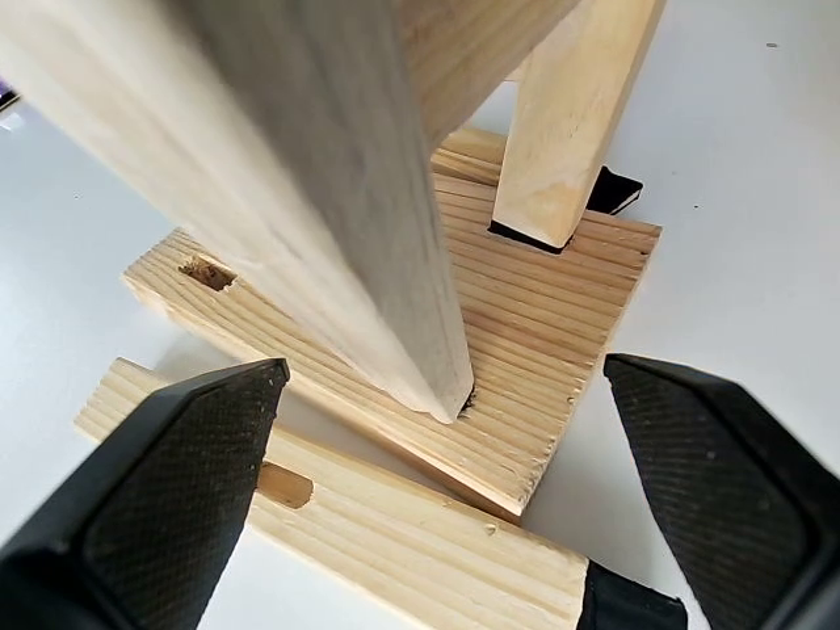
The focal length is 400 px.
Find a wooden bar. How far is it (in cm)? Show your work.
Pixel: (579, 75)
Endpoints: (518, 88), (615, 126)
Size in the image = √((615 - 518)² + (126 - 88)²) = 104 px
Actual size ≈ 3.5 cm
Depth = focal length · actual size / size in the image = 400 · 3.5 / 104 = 13.5 cm
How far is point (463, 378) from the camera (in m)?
0.12
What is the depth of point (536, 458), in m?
0.12
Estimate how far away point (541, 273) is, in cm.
16.3
